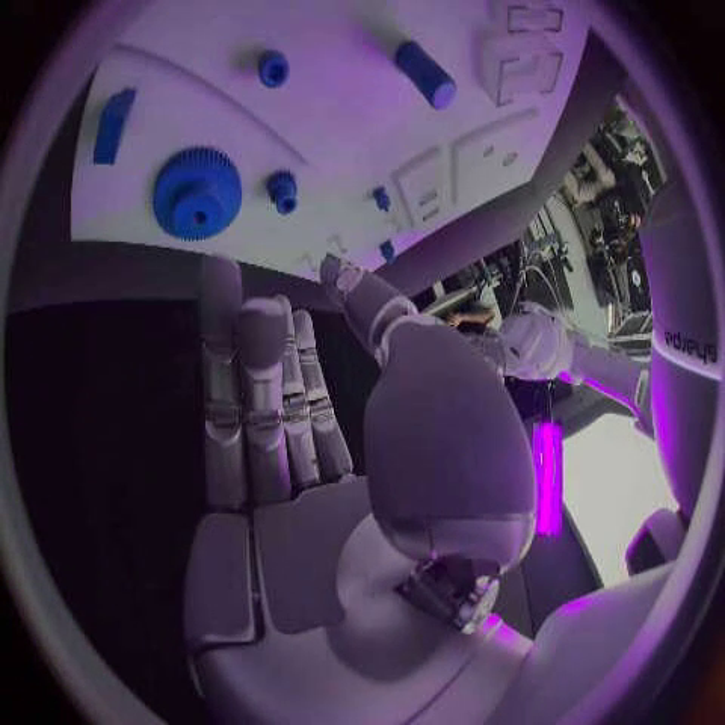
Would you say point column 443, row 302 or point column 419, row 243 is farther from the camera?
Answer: point column 443, row 302
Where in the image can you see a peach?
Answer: can't see any peach
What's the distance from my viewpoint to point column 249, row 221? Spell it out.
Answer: six inches
